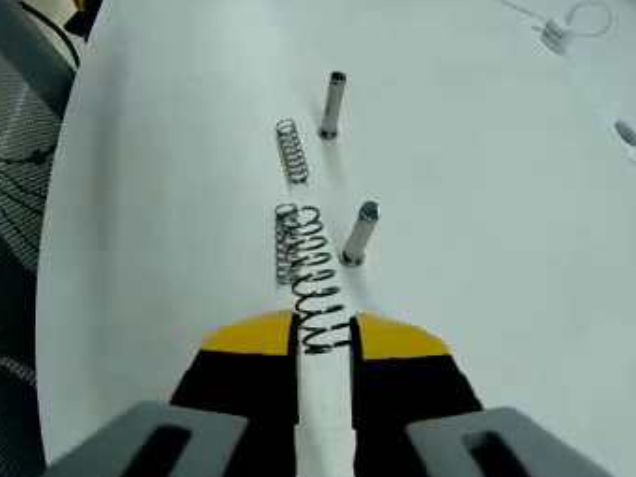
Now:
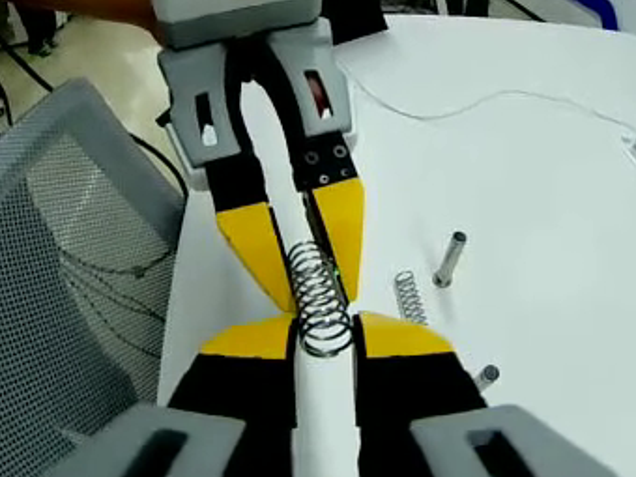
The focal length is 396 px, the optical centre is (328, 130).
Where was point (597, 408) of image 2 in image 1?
[507, 276]
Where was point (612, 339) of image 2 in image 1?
[519, 205]
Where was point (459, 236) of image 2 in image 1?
[338, 76]
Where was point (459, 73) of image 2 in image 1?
out of view
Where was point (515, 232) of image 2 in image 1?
[408, 93]
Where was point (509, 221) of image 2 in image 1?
[402, 82]
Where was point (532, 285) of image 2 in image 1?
[425, 142]
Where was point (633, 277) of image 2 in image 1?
[539, 148]
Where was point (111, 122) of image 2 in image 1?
out of view
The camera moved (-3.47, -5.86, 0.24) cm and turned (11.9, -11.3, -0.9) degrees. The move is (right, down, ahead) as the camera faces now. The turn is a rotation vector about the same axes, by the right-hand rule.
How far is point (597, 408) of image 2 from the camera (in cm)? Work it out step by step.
Same point in image 1: (507, 276)
Lens distortion: too large to triangulate
Depth ≈ 19.0 cm
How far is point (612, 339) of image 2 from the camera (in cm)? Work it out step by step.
Same point in image 1: (519, 205)
Lens distortion: too large to triangulate
Depth ≈ 23.6 cm
